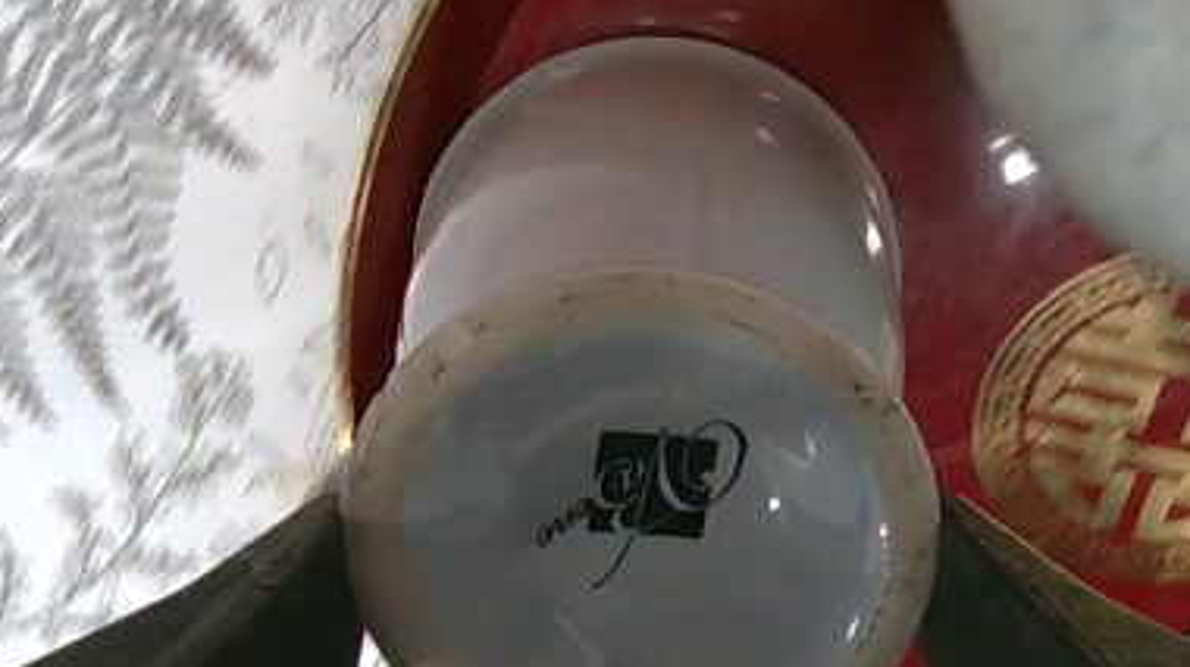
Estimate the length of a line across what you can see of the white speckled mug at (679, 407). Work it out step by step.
Physical size ≈ 5.8 cm
Opposite edges: (353, 458), (897, 374)
Apparent size = √((897 − 353)² + (458 − 374)²) = 550 px
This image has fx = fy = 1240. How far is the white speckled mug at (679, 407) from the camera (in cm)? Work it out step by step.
Distance = focal length × physical size / apparent size = 1240 × 5.8 / 550 = 13.1 cm
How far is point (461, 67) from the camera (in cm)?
20.4
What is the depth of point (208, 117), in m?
0.231
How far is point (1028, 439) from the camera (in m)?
0.234
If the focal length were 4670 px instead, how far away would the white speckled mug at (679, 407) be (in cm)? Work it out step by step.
Distance = focal length × physical size / apparent size = 4670 × 5.8 / 550 = 49.2 cm
